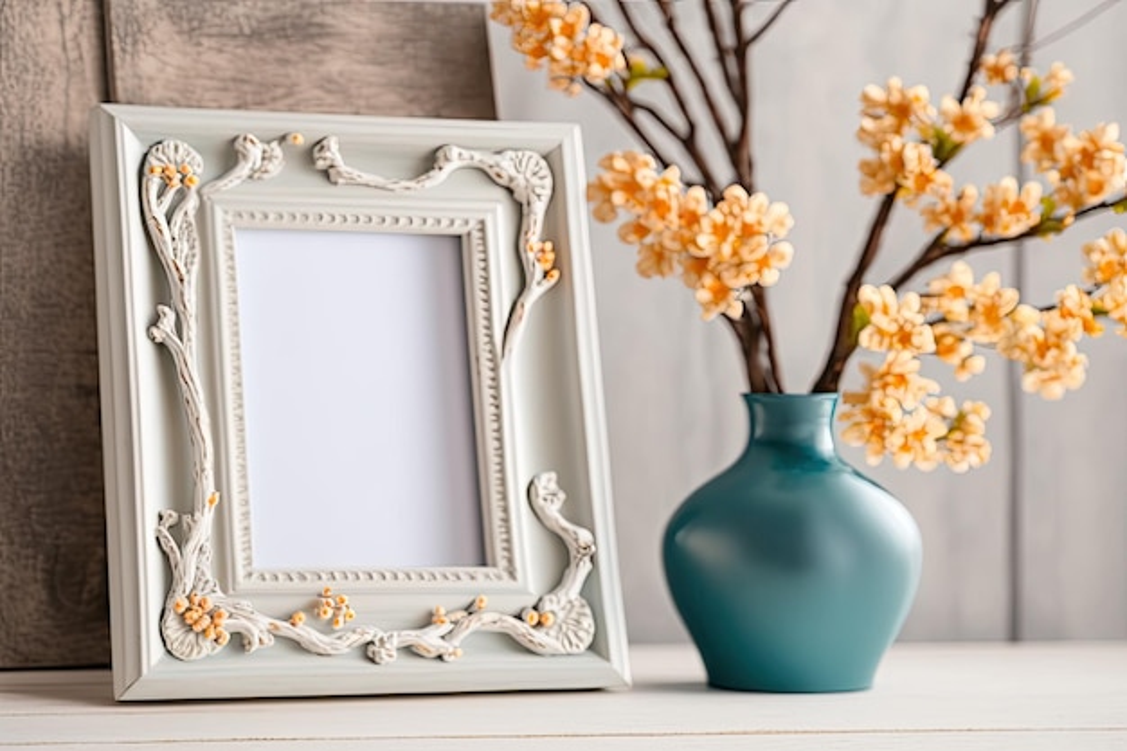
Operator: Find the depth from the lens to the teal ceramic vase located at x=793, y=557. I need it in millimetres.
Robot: About 1172 mm from the camera.
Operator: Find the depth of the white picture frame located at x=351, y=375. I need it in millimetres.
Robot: About 1215 mm from the camera.
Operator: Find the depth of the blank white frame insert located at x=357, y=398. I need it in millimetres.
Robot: About 1213 mm from the camera.
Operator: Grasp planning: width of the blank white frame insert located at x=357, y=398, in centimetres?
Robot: About 11.2 cm across.
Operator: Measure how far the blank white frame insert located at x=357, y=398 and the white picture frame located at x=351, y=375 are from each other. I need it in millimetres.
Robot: Best guess: 12 mm.
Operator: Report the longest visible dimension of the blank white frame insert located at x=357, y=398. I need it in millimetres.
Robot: Best guess, 165 mm.
